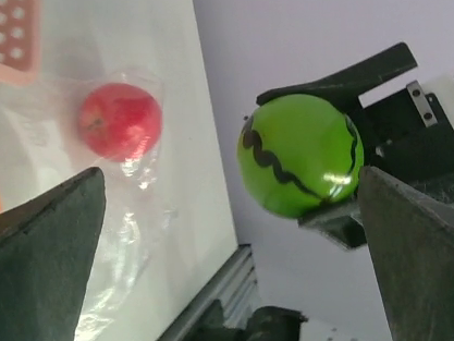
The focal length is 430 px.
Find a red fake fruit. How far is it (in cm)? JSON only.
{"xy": [119, 114], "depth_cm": 40.1}
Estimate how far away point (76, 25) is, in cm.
45.6
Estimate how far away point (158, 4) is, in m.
0.659
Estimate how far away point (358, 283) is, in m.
0.813
